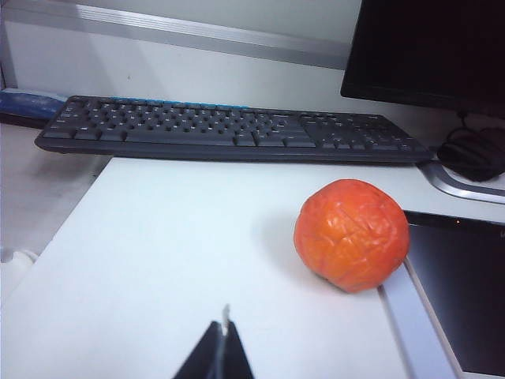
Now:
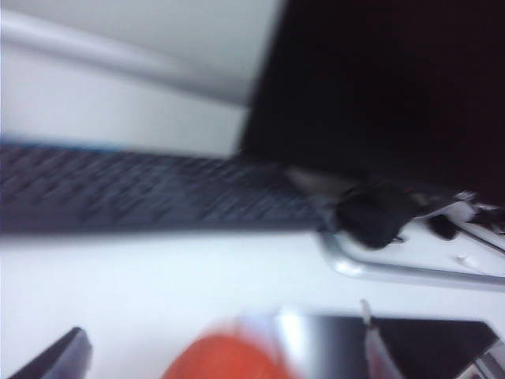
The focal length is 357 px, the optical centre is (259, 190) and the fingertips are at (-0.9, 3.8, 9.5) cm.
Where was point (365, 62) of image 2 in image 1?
out of view
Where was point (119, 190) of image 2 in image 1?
[256, 128]
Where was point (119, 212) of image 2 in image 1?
[259, 138]
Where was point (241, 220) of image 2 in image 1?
[353, 148]
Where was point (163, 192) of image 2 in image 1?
[288, 129]
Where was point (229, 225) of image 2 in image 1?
[342, 152]
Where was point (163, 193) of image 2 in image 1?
[288, 130]
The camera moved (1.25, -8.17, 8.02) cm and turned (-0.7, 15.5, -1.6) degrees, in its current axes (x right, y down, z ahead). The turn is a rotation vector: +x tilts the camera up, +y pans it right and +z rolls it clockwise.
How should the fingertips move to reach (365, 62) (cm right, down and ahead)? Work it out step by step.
In image 1: out of view, so can't triangulate
Depth ≈ 30.0 cm
Right of the camera ≈ 8.9 cm
Down from the camera ≈ -10.6 cm
Offset = (right, down, depth) - fingertips = (8.9, -10.6, 30.0) - (-0.9, 3.8, 9.5) = (9.8, -14.4, 20.5) cm
Between the fingers? no
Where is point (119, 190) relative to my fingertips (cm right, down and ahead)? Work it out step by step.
In image 1: (256, 128)
Lens distortion: small
Corrected for the turn = (256, 128) rotated by (0.7, -15.5, 1.6) degrees = (159, 119)
Disparity in y = 119 - 190 = -71 px
Pixels from centre = 119 - 190 = -71 px
Depth = (focal length × move down - pixels from centre × move ahead) / disparity = (357 × (-8.17) - (-71) × 8.02) / (-71) = (-2916.69 - (-569.42)) / (-71) = -2347.27 / (-71) = 33.1 cm
Right of the camera = (x - centre x) × depth / focal length = (119 - 259) × 33.1 / 357 = -13.0 cm
Down from the camera = (y - centre y) × depth / focal length = (190 - 190) × 33.1 / 357 = 0.0 cm
Offset = (right, down, depth) - fingertips = (-13.0, 0.0, 33.1) - (-0.9, 3.8, 9.5) = (-12.1, -3.8, 23.6) cm
Between the fingers? no
